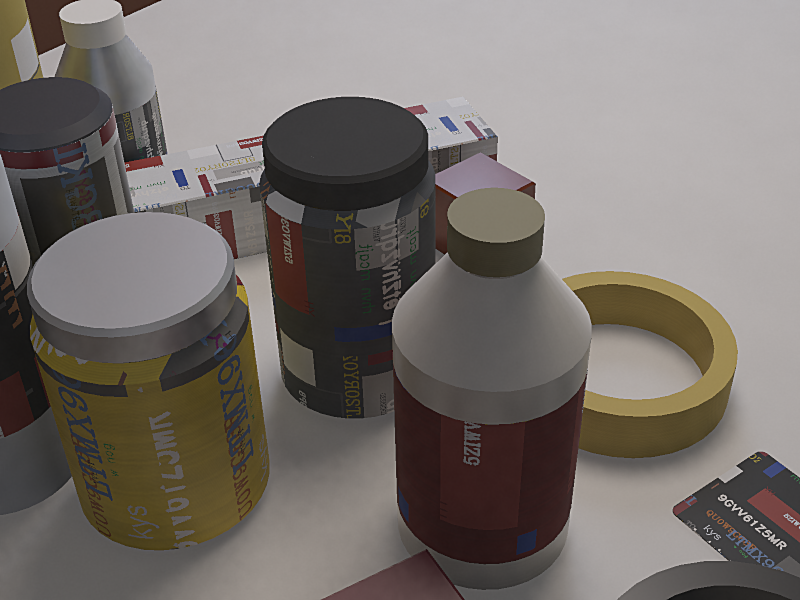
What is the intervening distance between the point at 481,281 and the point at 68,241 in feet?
0.49

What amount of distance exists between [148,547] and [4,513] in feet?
0.22

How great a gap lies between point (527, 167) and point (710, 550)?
0.28 metres

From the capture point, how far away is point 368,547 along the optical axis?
41.8 centimetres

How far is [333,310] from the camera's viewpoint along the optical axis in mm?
427

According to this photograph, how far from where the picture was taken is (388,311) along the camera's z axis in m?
0.43

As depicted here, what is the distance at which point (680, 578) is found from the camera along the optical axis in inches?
13.62

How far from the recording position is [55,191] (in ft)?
1.35

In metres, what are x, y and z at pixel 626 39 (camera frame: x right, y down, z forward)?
(0.155, -0.179, 0.753)

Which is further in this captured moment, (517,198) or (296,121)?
(296,121)

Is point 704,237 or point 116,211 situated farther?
point 704,237

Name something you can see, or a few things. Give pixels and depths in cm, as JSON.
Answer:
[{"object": "jar", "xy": [151, 377], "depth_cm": 35.9}]

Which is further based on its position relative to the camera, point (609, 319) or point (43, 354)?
point (609, 319)

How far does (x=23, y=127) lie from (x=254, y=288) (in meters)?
0.17

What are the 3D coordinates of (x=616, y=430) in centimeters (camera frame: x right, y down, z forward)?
(8.7, 5.3, 44.2)

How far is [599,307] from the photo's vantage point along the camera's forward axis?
51.1 centimetres

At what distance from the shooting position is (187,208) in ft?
1.75

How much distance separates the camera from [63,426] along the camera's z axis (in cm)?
38.6
